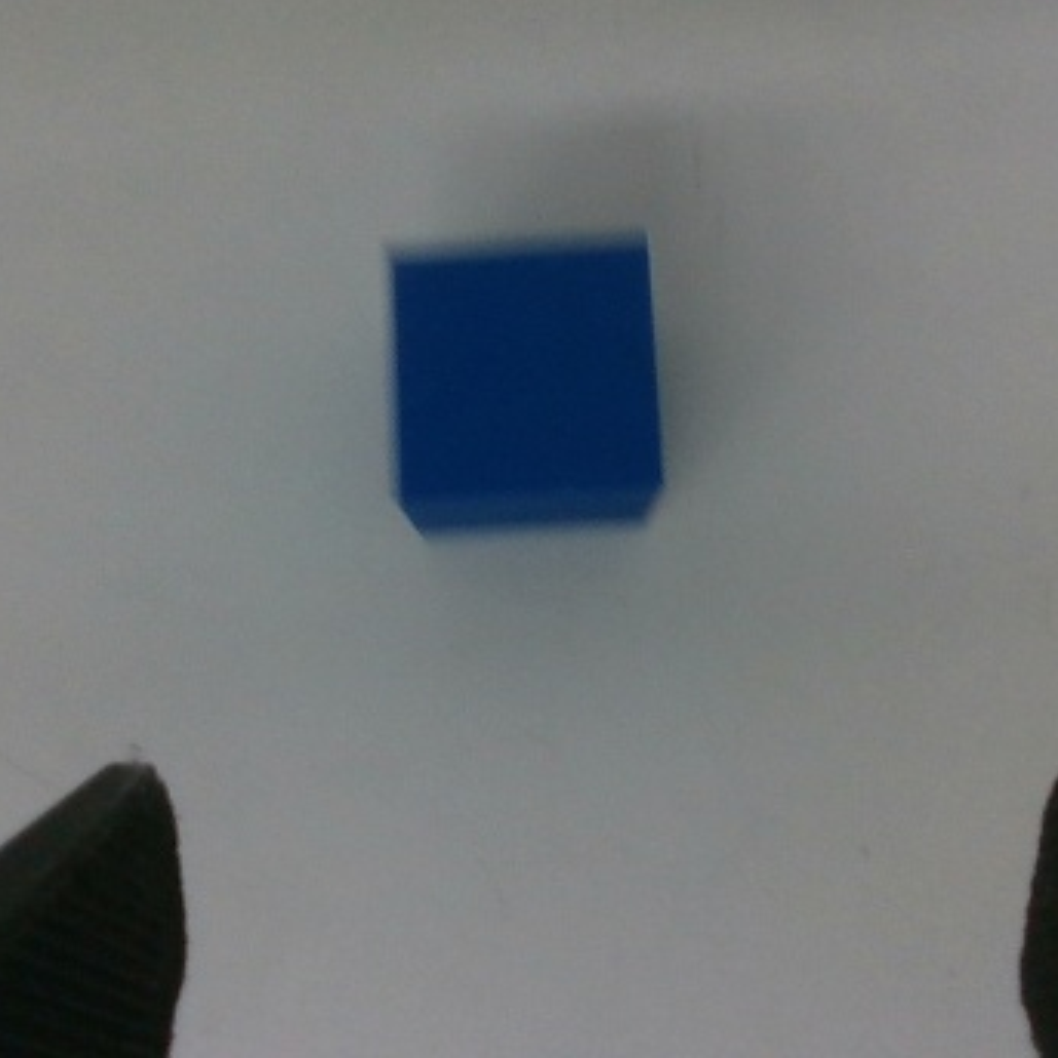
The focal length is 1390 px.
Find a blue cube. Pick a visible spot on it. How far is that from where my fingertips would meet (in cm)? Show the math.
Where the fingertips would meet: at (605, 871), depth ≈ 11.9 cm
Blue cube: at (525, 387), depth ≈ 24.6 cm
Forward = object depth − fingertip depth = 24.6 − 11.9 = 12.7 cm
Right of the fingertips ≈ -0.7 cm
Down from the fingertips ≈ -5.1 cm
Straight-line distance = √(forward² + right² + down²) = √(12.7² + (-0.7)² + (-5.1)²) = 13.7 cm
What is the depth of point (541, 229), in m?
0.307
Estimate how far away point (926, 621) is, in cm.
29.9
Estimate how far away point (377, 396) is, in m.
0.303
